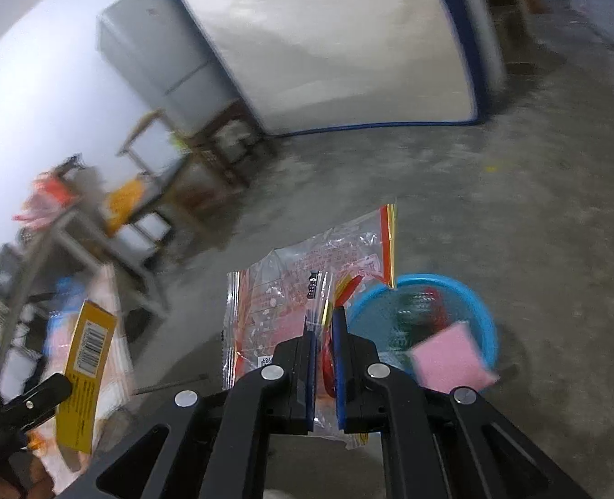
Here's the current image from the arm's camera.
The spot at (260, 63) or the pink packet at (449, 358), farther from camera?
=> The spot at (260, 63)
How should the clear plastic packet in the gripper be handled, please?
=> Please hold it gently but securely, so that the thin plastic does not tear or slip.
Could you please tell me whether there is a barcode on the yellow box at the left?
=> Yes, the yellow box has a barcode on it.
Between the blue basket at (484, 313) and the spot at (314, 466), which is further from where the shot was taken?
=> The spot at (314, 466)
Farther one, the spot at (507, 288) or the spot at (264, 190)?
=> The spot at (264, 190)
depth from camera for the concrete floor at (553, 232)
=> 48.5cm
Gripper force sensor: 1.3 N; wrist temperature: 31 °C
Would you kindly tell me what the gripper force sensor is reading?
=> The gripper force sensor is reading 1.3 N.
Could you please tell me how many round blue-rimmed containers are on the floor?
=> Just one
